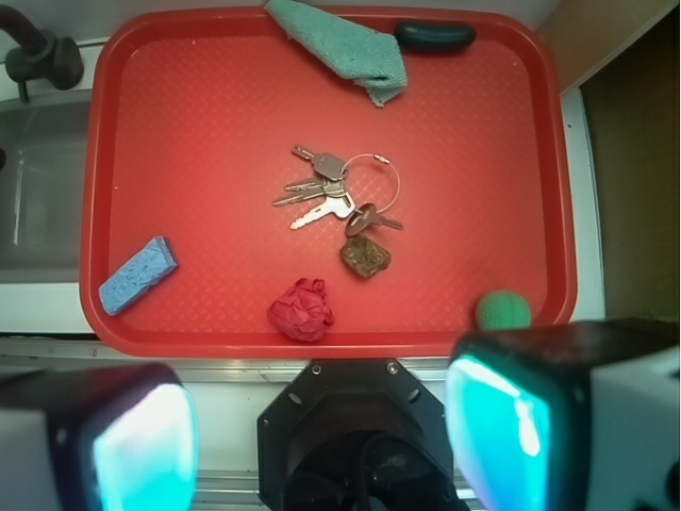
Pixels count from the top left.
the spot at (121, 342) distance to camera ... 27.1cm
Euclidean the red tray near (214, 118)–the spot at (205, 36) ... 8.2cm
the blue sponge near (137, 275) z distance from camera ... 27.1cm
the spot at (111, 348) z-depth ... 29.2cm
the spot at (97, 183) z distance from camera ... 28.6cm
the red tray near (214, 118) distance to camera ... 30.5cm
